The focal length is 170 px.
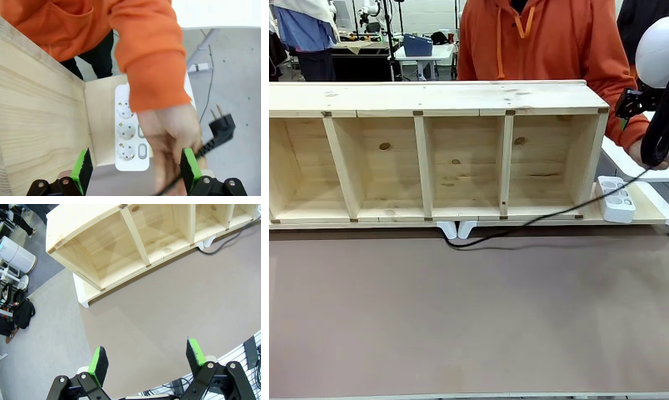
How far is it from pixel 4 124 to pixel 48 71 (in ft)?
0.402

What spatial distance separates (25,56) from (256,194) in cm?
195.5

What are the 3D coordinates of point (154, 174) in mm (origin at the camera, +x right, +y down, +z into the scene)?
(60, 194, 400)

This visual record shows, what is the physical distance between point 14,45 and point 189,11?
0.517 meters

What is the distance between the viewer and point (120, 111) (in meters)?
0.339

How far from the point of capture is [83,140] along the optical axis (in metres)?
0.315

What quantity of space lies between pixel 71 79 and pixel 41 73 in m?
0.114

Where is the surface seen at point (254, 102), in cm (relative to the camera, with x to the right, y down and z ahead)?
(117.0, 3.2, 129.7)

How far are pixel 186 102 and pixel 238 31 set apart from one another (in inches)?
70.35

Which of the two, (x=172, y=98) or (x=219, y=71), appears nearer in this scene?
(x=172, y=98)

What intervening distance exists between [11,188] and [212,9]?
0.661 m

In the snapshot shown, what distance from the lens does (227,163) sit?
1.227 metres

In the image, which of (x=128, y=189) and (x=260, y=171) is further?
(x=260, y=171)

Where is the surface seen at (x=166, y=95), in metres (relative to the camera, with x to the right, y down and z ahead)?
(0.041, -0.003, 0.187)

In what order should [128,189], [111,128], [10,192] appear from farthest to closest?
[128,189] → [111,128] → [10,192]

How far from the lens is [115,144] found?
1.081 ft

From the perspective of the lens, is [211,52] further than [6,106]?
Yes

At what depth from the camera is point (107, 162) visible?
0.358m

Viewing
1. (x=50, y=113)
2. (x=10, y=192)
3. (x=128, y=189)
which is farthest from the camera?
(x=128, y=189)

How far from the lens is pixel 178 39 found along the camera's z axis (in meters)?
0.196

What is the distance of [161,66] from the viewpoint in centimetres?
18.6

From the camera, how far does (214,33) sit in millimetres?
715

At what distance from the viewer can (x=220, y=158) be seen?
1242 millimetres
